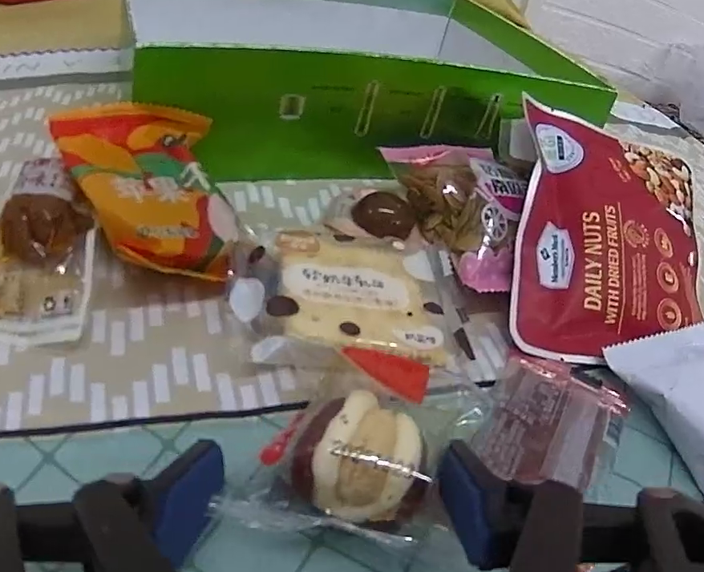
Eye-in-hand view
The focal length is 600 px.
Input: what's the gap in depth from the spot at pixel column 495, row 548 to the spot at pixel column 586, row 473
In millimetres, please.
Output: About 80mm.
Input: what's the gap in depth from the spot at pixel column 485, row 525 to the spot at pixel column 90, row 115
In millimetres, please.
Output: About 121mm.
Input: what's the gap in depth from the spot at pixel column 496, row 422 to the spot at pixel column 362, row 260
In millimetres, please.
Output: About 41mm.
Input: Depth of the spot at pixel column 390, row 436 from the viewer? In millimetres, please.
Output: About 139mm.
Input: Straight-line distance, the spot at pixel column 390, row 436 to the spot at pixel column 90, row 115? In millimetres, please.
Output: About 177mm.
